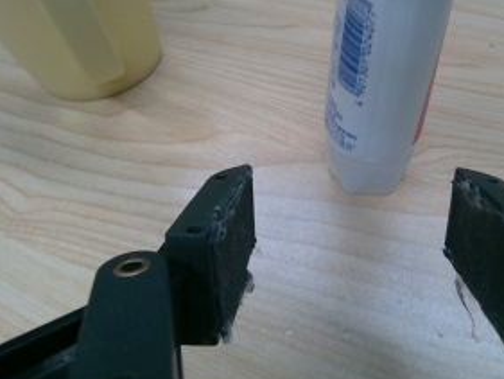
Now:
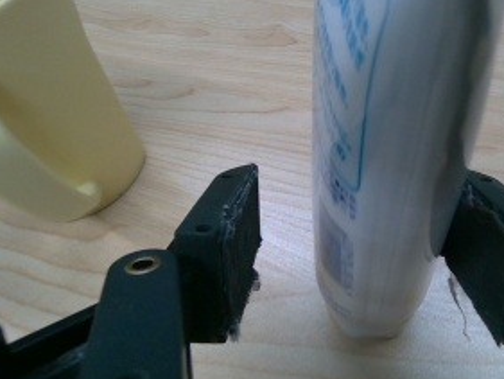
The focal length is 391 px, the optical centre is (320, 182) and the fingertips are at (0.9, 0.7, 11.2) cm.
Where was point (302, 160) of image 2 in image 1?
[309, 66]
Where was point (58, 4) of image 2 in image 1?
out of view
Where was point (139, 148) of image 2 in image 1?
[157, 46]
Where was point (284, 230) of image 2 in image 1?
[291, 115]
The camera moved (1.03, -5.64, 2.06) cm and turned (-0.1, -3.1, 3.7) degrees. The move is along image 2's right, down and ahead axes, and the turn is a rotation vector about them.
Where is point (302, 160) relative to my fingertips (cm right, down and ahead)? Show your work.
Same point in image 1: (309, 66)
Lens distortion: small
Without the rotation = (309, 66) rotated by (0.1, 3.1, -3.7) degrees = (323, 66)
Shift in y = 66 - 160 = -94 px
Pixels from centre = 66 - 182 = -116 px
Depth = (focal length * move down - pixels from centre * move ahead) / shift = (391 * (-5.64) - (-116) * 2.06) / (-94) = (-2205.24 - (-238.96)) / (-94) = -1966.28 / (-94) = 20.9 cm
Right of the camera = (x - centre x) * depth / focal length = (302 - 320) * 20.9 / 391 = -1.0 cm
Down from the camera = (y - centre y) * depth / focal length = (160 - 182) * 20.9 / 391 = -1.2 cm
From the fingertips = (right, down, depth) - fingertips = (-1.0, -1.2, 20.9) - (0.9, 0.7, 11.2) = (-1.9, -1.9, 9.7) cm
Would closing now pinch that exact spot? no
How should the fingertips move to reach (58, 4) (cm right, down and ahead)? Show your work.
Same point in image 1: out of view, so can't triangulate
Depth by eye ≈ 14.1 cm
Right of the camera ≈ -9.6 cm
Down from the camera ≈ -6.5 cm
From the fingertips = (right, down, depth) - fingertips = (-9.6, -6.5, 14.1) - (0.9, 0.7, 11.2) = (-10.5, -7.2, 2.9) cm
Would closing now pinch that exact spot? no
